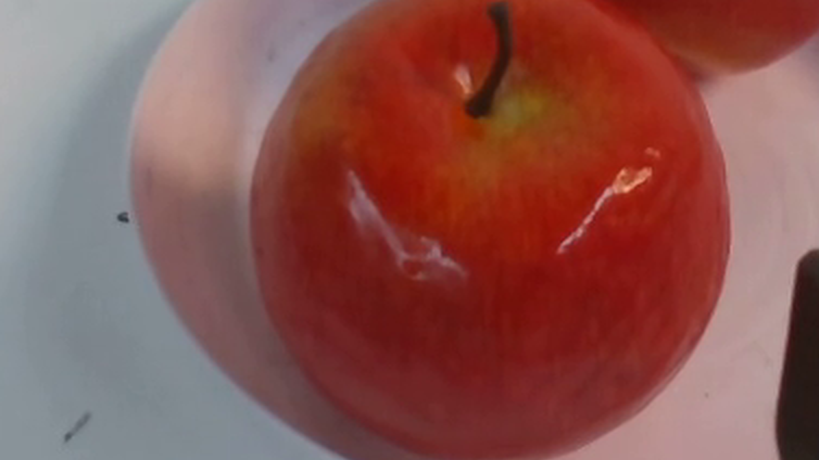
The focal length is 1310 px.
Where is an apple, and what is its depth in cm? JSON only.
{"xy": [487, 189], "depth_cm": 18.9}
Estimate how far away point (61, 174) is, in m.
0.289
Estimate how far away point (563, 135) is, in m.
0.193
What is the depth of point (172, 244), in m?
0.258
